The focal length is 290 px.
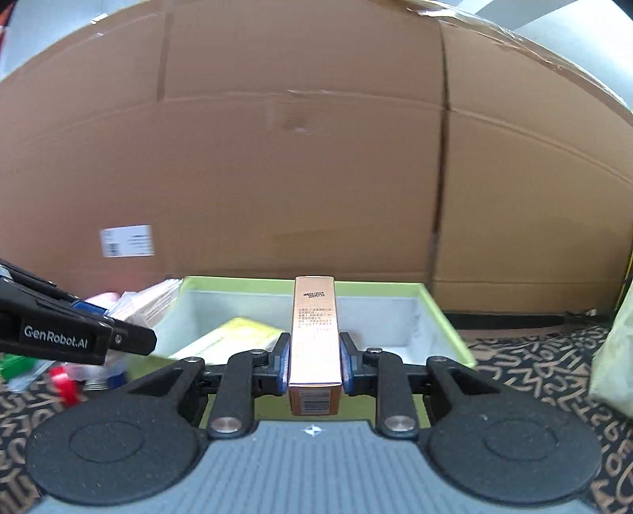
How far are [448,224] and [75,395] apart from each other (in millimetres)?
459

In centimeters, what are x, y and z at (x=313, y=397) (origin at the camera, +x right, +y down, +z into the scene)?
(0.0, 4.8, 10.1)

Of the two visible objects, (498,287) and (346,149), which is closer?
(346,149)

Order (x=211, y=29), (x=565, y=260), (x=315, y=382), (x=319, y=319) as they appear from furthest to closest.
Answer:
(x=565, y=260) → (x=211, y=29) → (x=319, y=319) → (x=315, y=382)

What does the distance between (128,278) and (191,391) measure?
34.9cm

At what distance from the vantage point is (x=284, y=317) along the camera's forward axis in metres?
0.34

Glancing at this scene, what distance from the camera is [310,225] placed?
0.33m

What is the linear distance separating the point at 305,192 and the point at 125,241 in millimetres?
242

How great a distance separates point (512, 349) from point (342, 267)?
272mm

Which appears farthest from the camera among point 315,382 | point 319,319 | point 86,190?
point 86,190

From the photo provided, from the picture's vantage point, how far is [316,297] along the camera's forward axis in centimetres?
14.7

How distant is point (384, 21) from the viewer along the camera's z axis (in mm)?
246

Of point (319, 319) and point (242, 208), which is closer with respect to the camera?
point (319, 319)

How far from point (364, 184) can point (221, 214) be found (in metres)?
0.17

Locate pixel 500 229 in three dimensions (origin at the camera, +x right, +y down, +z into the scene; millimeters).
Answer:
(250, -51, 333)

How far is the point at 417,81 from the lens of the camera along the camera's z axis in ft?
0.90

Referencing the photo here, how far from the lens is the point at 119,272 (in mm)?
341

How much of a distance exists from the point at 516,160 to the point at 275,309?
36.8 cm

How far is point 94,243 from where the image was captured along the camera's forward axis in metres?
0.33

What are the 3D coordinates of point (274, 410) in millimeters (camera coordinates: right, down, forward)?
(-27, 100, 187)

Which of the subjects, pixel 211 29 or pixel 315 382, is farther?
pixel 211 29

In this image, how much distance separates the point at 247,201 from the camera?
1.046ft

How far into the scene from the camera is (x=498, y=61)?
0.26 meters
